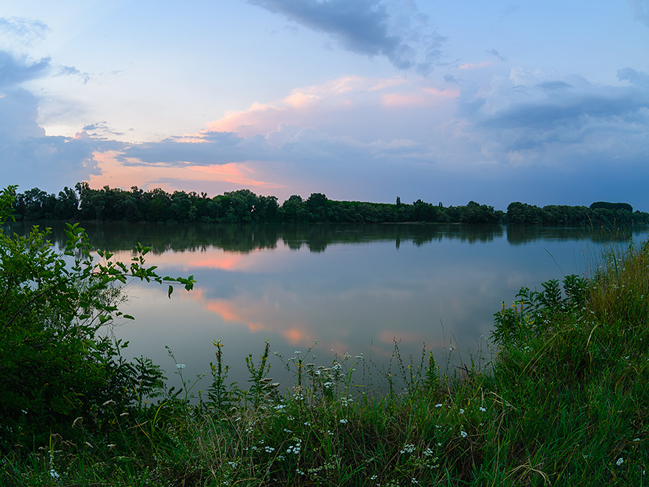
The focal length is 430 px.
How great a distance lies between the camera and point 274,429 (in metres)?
2.58

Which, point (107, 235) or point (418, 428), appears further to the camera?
point (107, 235)

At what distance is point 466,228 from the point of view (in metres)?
63.5

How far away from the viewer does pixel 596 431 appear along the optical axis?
8.56ft

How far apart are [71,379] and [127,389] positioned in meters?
1.11

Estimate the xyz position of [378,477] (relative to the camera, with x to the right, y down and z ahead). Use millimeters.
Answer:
(274, 1189, 2196)

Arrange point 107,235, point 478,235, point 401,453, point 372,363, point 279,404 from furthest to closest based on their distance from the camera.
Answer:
point 478,235 > point 107,235 > point 372,363 > point 279,404 > point 401,453

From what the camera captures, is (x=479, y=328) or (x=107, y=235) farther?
(x=107, y=235)

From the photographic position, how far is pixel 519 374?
3.94 metres

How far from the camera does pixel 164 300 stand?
40.6 feet

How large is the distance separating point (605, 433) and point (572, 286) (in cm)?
504

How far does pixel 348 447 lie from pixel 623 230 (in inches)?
353

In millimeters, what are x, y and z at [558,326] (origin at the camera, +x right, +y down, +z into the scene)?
(2730, 961, 5012)

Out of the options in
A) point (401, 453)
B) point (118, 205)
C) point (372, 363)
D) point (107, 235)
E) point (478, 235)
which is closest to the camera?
point (401, 453)

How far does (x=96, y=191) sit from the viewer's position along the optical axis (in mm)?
57332

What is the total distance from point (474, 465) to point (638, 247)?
1259cm

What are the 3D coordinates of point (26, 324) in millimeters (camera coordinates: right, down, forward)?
(-2327, 634, 3419)

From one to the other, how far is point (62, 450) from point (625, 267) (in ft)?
27.0

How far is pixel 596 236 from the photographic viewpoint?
29.2 feet

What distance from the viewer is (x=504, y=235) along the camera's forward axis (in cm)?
4619

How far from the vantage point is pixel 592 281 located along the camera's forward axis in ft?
23.1

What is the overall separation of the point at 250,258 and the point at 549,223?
2655 inches
